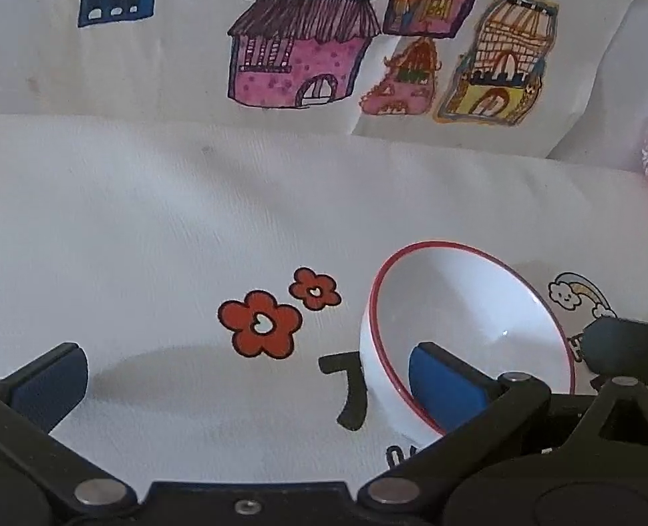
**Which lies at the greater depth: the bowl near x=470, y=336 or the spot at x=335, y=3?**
The spot at x=335, y=3 is further.

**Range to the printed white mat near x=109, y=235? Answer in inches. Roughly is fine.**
7 in from the camera.

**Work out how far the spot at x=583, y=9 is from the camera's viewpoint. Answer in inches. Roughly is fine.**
11 in.

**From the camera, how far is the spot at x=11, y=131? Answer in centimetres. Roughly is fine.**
It's 21 cm away.

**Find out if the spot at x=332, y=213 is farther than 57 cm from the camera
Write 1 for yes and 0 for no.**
0

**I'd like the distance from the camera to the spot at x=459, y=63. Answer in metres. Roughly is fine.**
Close to 0.28 m.

